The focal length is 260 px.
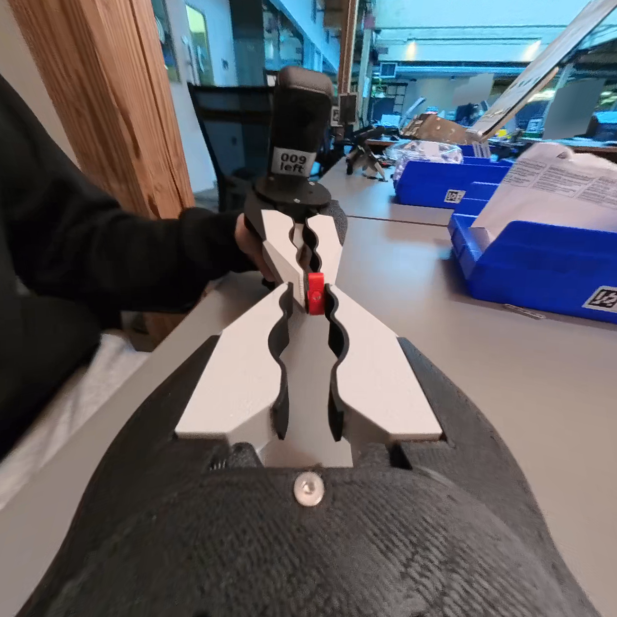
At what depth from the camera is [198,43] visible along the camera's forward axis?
3.378m

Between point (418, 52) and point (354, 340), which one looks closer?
point (354, 340)

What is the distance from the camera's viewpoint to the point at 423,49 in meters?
4.704

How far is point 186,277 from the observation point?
317 mm

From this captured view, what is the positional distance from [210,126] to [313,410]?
1191mm

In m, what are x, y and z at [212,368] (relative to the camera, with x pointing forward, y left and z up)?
(0.080, 0.030, -0.019)

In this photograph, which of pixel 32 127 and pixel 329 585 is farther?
pixel 32 127

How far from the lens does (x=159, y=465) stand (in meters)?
0.057

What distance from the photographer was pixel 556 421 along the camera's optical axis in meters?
0.197

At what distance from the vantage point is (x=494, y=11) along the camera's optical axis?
4.235 metres

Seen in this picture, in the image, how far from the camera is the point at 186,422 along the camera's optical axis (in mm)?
65

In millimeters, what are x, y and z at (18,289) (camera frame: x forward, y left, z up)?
(294, 329, 22)

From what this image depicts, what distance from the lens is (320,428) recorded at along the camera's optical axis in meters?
0.186

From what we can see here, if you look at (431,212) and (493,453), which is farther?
(431,212)

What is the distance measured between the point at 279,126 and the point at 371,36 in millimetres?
6810

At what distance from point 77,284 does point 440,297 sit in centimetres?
44.5

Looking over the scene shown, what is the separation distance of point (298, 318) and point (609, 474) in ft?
0.843

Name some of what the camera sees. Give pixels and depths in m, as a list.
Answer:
- beam [315, 293]: 0.139 m
